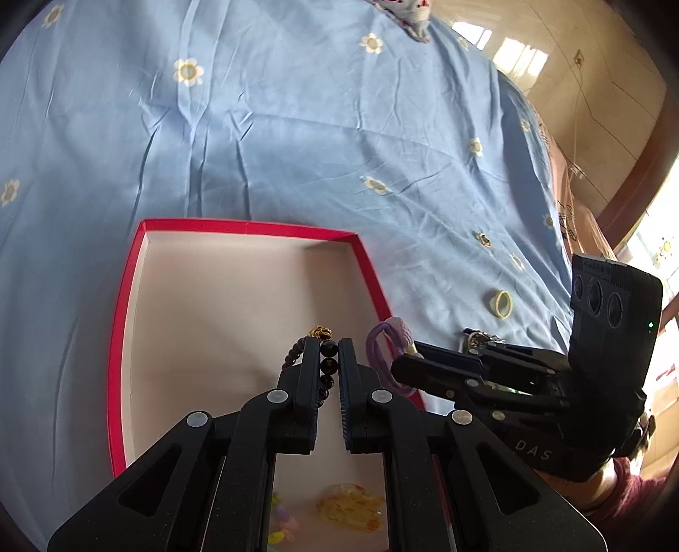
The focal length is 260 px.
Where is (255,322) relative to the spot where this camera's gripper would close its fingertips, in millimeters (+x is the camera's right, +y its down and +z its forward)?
(-56, -1, 66)

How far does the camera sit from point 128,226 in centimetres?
21.3

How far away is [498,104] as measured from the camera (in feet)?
1.589

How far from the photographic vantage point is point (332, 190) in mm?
325

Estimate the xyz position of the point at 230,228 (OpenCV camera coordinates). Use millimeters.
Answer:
(-86, -45, 219)

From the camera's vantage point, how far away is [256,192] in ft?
0.899

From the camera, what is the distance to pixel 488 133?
0.501m

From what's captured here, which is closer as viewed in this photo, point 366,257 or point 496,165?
point 366,257

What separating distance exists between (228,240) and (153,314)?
95mm

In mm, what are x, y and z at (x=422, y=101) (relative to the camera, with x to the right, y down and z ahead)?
(189, -355, 409)

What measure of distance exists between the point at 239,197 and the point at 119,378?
0.219 metres

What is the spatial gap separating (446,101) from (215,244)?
1.773 ft

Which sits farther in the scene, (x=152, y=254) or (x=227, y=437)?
(x=152, y=254)

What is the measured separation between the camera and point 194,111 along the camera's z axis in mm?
261

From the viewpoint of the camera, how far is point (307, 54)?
0.301m

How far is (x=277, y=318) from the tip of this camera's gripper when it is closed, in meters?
0.085

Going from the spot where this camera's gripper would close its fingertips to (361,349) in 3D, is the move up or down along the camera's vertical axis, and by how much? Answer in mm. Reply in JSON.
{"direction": "down", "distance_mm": 24}

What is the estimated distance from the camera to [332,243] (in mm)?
267

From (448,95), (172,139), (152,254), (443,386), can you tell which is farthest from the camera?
(448,95)

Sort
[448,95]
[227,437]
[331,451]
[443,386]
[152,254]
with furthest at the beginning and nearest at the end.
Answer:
[448,95] → [152,254] → [331,451] → [443,386] → [227,437]

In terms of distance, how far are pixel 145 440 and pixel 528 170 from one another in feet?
2.945

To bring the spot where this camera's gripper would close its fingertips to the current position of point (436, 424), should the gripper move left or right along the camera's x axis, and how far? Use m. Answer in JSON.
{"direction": "right", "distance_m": 0.034}

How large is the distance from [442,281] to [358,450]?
273 mm

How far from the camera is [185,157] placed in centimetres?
27.9

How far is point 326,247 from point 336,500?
0.229 meters

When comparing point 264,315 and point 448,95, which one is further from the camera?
point 448,95

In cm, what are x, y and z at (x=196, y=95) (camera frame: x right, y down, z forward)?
(-17.3, -24.2, 25.0)
